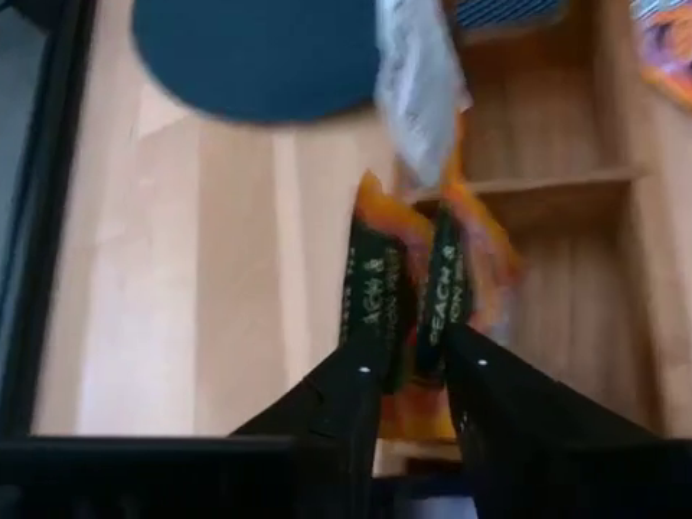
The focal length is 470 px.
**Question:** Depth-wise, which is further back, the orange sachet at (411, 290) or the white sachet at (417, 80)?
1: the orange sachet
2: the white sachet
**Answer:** 2: the white sachet

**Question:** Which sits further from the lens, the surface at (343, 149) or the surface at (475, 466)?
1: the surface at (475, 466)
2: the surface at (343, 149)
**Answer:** 2: the surface at (343, 149)

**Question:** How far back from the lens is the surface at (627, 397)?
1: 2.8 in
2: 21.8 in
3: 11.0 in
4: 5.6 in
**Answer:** 4: 5.6 in

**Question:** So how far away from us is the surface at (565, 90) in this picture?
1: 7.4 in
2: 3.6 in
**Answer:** 1: 7.4 in

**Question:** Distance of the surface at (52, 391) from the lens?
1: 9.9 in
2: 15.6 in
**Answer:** 1: 9.9 in

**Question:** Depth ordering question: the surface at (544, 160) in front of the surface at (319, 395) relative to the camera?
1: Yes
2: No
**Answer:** 2: No

